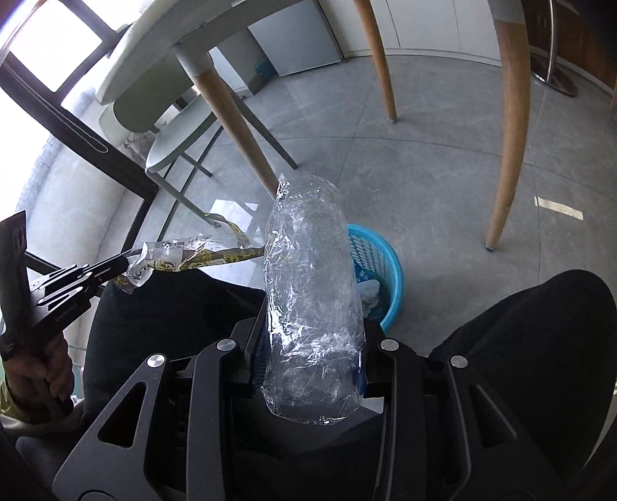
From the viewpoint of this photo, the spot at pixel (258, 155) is 53 cm away.
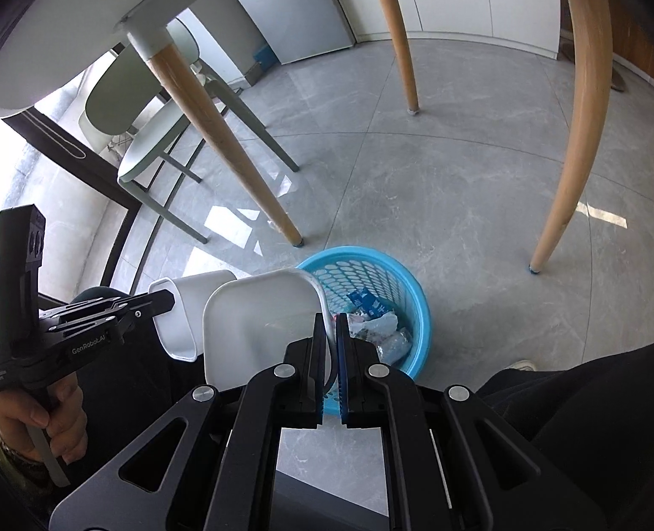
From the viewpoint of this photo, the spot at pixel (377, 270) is 45 cm away.
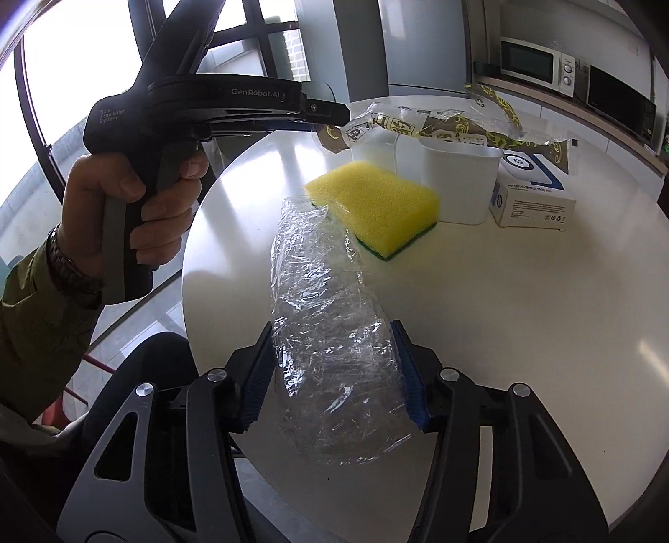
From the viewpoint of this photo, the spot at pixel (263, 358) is 9 cm away.
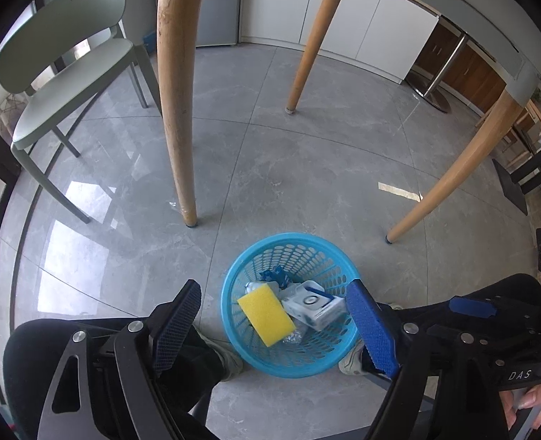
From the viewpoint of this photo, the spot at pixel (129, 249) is 60 cm away.
